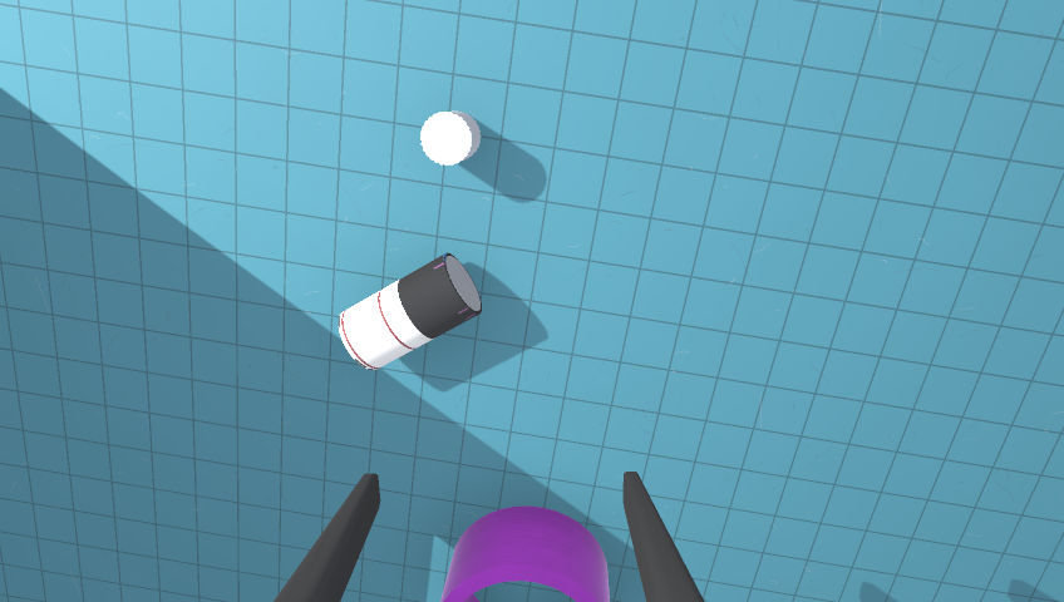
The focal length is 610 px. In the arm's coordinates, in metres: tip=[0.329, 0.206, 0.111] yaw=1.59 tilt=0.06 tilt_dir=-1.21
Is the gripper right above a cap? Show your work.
Cap: at (449, 137)
Where the gripper would land: (534, 307)
Offset right in the picture ≈ -0.033 m
Offset up in the picture ≈ 0.084 m
Picture right, in the arm's axes = (cos(yaw), sin(yaw)) = (cos(1.59), sin(1.59)) = (-0.019, 1.000)
Picture up, in the arm's axes = (-sin(yaw), cos(yaw)) = (-1.000, -0.019)
Move = offset right × picture right + offset up × picture up = -0.033 × (-0.019, 1.000) + 0.084 × (-1.000, -0.019) = (-0.083, -0.035) m
Target = tip + move = (0.329, 0.206) + (-0.083, -0.035) = (0.246, 0.171) m
Distance to move = √((-0.083)² + (-0.035)²) = 0.090 m
Lined up (within 0.02 m)? 0.090 ≥ 0.02, so no
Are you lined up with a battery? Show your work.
Battery: at (409, 312)
Where the gripper would land: (534, 307)
Offset right in the picture ≈ -0.055 m
Offset up in the picture ≈ 0.007 m
Picture right, in the arm's axes = (cos(yaw), sin(yaw)) = (cos(1.59), sin(1.59)) = (-0.019, 1.000)
Picture up, in the arm's axes = (-sin(yaw), cos(yaw)) = (-1.000, -0.019)
Move = offset right × picture right + offset up × picture up = -0.055 × (-0.019, 1.000) + 0.007 × (-1.000, -0.019) = (-0.006, -0.055) m
Target = tip + move = (0.329, 0.206) + (-0.006, -0.055) = (0.323, 0.151) m
Distance to move = √((-0.006)² + (-0.055)²) = 0.055 m
Lined up (within 0.02 m)? 0.055 ≥ 0.02, so no
